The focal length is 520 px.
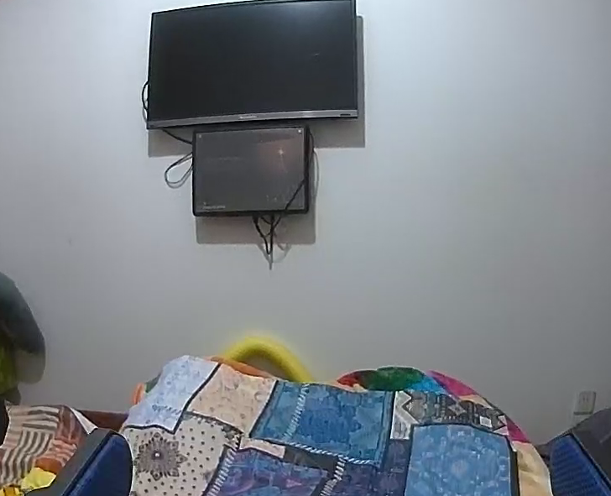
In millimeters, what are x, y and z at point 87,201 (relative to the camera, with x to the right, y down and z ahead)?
(-814, -183, 1822)

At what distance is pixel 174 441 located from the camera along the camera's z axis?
872 mm

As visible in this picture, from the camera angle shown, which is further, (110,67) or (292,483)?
(110,67)

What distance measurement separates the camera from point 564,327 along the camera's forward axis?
1.687m

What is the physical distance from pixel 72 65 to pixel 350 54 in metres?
1.071

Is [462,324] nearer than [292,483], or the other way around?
[292,483]

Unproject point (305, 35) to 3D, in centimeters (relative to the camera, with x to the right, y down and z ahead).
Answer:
(-0.8, -71.2, 164.0)

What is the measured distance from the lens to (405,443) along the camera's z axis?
91.6 centimetres

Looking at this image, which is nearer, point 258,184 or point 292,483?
point 292,483

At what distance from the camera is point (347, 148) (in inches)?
67.67

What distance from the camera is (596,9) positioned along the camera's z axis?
159.5 centimetres

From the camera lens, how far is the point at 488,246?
1693mm

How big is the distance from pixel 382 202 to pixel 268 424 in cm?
95.5

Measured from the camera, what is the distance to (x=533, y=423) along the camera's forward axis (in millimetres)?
1724

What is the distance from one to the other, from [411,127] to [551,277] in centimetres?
71.5

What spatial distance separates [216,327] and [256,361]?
185mm

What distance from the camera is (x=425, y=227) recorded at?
171.0 cm

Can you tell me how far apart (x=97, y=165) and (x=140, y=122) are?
22.9cm

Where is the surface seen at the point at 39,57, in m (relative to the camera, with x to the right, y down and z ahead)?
(-1.085, -0.792, 1.816)

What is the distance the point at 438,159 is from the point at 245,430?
1141 millimetres

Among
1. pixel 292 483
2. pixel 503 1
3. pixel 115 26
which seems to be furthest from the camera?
pixel 115 26

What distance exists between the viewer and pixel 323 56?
163.8 centimetres

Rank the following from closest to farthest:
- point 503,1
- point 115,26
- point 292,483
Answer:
point 292,483 < point 503,1 < point 115,26
